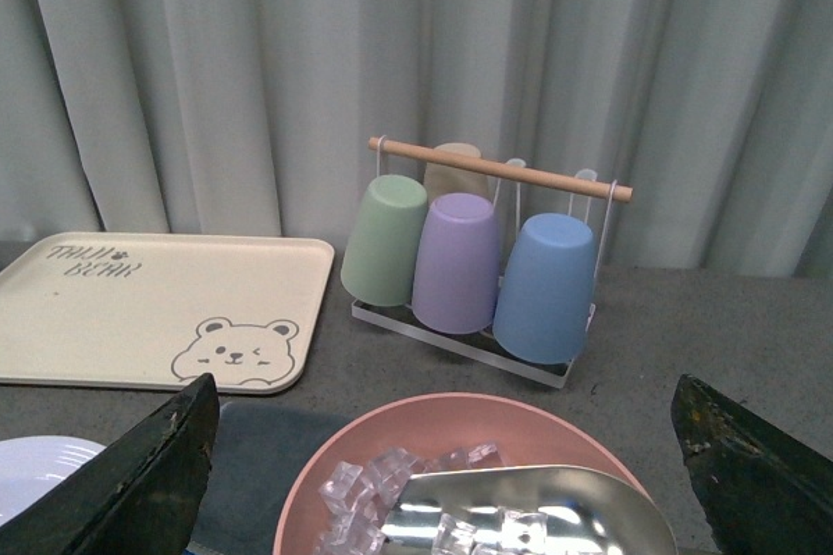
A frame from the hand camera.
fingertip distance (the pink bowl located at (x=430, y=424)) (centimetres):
27.3
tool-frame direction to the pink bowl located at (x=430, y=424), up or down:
down
